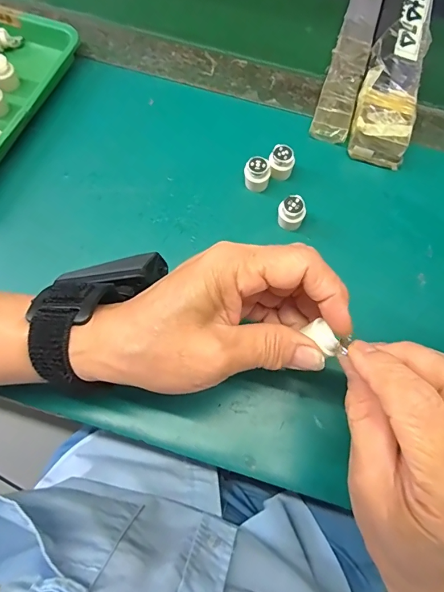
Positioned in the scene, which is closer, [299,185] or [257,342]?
[257,342]

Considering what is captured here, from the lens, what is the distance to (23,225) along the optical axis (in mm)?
334

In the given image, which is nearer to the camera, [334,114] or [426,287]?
[426,287]

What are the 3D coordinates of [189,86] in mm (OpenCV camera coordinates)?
(-31, -205, 375)

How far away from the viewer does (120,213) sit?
336 mm

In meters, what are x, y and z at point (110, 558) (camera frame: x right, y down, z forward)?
(-0.065, 0.155, 0.266)

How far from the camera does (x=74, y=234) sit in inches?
13.06

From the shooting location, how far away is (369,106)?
1.068 ft

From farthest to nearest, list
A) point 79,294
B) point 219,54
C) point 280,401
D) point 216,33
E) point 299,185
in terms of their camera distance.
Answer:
1. point 216,33
2. point 219,54
3. point 299,185
4. point 280,401
5. point 79,294

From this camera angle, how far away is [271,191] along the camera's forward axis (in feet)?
1.104

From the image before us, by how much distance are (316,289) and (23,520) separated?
21.3cm

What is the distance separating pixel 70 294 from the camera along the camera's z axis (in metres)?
0.216

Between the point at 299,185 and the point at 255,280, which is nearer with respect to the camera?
the point at 255,280

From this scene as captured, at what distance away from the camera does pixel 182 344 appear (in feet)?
0.620

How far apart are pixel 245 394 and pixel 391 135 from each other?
0.800ft

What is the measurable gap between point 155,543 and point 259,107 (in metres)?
0.362

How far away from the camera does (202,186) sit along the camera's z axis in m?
0.339

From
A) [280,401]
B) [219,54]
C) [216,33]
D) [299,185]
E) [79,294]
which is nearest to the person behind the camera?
[79,294]

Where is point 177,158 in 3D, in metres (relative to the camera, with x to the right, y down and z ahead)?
(-0.039, -0.123, 0.348)

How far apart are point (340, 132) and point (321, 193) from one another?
61 millimetres

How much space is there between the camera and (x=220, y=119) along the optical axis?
0.362m

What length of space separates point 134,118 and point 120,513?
1.063 feet

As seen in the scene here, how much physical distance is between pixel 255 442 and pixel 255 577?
0.355 feet
